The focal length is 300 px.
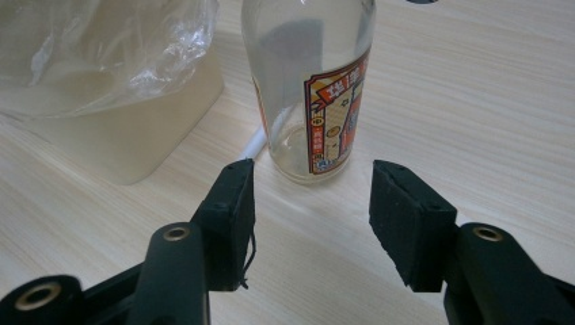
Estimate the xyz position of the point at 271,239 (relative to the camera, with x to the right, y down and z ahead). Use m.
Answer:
(-0.010, 0.053, 0.203)

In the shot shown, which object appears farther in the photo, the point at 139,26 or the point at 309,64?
the point at 139,26

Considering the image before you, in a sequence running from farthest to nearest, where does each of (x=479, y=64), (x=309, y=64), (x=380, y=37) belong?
1. (x=380, y=37)
2. (x=479, y=64)
3. (x=309, y=64)

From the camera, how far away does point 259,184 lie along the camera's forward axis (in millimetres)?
227

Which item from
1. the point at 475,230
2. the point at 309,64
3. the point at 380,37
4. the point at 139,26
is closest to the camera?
the point at 475,230

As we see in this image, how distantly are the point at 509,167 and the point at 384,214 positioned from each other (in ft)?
0.61

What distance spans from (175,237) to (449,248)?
0.07 metres

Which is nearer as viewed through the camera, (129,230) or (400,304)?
(400,304)

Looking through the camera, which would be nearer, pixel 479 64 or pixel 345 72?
pixel 345 72

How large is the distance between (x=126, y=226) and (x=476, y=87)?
0.31 m

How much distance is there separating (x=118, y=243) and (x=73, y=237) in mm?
37

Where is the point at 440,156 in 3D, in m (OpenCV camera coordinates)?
(0.118, -0.004, 0.226)

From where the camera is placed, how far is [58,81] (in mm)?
147

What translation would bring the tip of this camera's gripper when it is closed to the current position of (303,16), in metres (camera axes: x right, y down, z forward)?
(-0.003, -0.064, 0.003)

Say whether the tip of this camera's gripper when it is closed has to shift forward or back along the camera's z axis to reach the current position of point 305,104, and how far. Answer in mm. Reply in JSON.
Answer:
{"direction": "forward", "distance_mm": 32}

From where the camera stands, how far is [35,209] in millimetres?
232

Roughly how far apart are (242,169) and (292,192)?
0.13 m

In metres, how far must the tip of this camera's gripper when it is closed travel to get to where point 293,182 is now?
0.11

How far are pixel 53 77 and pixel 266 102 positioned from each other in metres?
0.10

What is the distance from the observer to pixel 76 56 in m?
0.15

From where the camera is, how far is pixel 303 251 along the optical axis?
0.646 feet

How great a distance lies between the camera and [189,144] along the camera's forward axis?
254 mm

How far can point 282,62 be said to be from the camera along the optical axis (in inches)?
5.09

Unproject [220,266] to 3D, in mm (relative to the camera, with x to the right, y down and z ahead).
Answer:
(-17, 26, 75)

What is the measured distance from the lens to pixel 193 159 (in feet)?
0.81

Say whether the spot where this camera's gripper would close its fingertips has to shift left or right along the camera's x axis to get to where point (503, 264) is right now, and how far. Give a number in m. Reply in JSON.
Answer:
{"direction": "right", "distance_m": 0.034}

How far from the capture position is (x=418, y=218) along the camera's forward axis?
71 millimetres
